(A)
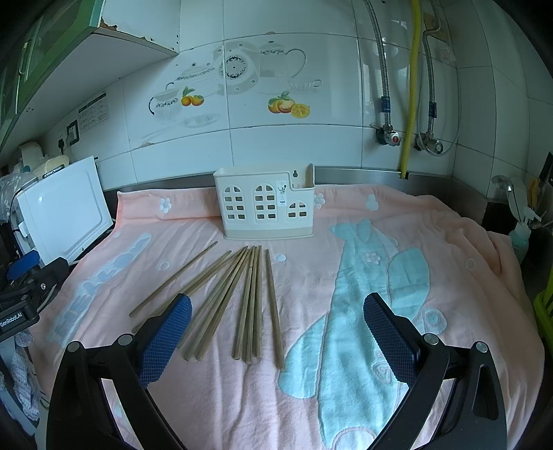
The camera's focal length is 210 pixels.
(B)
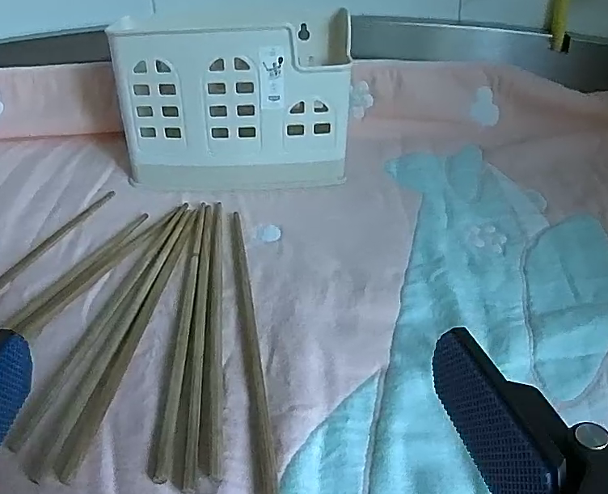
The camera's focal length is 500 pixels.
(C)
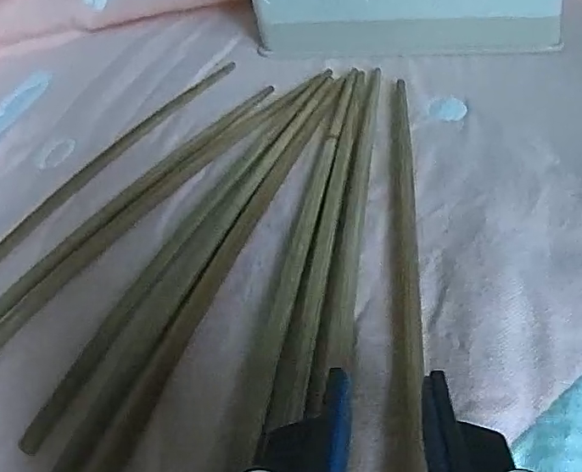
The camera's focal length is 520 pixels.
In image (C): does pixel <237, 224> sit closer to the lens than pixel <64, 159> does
Yes.
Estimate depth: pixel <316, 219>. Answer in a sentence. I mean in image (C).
It's 20.3cm away.
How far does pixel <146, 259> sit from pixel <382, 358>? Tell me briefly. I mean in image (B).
Approximately 17.6cm.
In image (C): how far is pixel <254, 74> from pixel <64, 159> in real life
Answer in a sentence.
It's about 12.5cm.
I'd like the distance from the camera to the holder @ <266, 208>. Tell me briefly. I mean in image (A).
40.7cm, roughly.
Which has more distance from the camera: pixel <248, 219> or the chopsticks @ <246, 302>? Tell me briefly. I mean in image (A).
Pixel <248, 219>.
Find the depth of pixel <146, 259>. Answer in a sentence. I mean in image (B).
It's roughly 34.0cm from the lens.
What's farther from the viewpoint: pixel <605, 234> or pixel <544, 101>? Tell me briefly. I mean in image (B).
Pixel <544, 101>.
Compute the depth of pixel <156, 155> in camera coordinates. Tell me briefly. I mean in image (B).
About 40.2cm.
